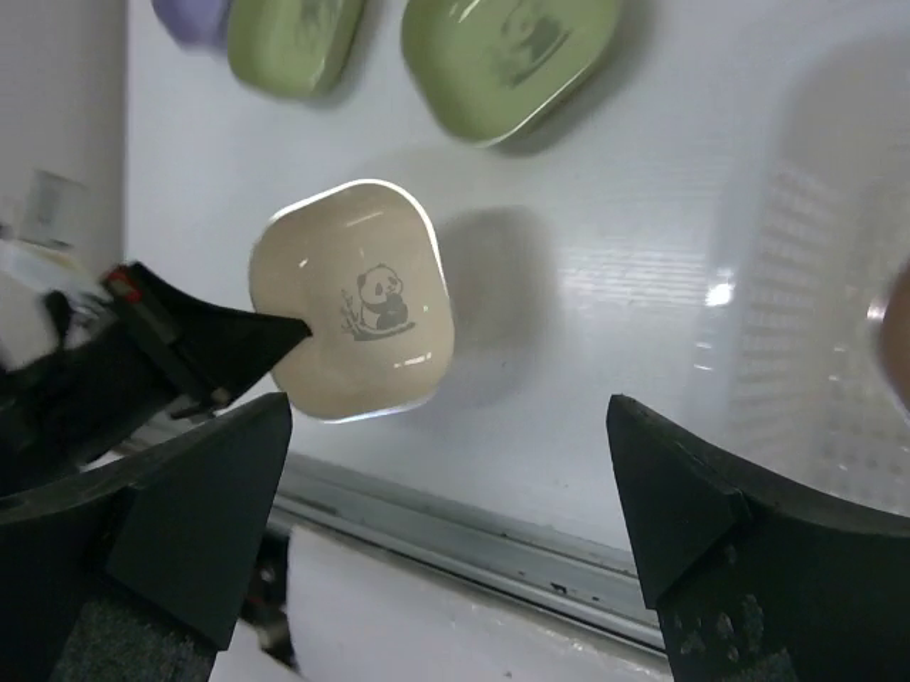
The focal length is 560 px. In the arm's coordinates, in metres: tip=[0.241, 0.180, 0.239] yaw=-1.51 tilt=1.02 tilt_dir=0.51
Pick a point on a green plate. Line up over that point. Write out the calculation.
Green plate: pixel (491, 63)
Where the gripper would land: (677, 369)
Error right in the image ≈ -0.125 m
Error up in the image ≈ 0.214 m
Image right, in the arm's axes = (cos(yaw), sin(yaw)) = (cos(-1.51), sin(-1.51)) = (0.061, -0.998)
Image up, in the arm's axes = (-sin(yaw), cos(yaw)) = (0.998, 0.061)
Move = error right × image right + error up × image up = -0.125 × (0.061, -0.998) + 0.214 × (0.998, 0.061) = (0.206, 0.138) m
Goal = tip + move = (0.241, 0.180) + (0.206, 0.138) = (0.447, 0.318) m
Length of the move = √(0.206² + 0.138²) = 0.248 m
Lined up before the move (within 0.02 m)? 0.248 ≥ 0.02, so no
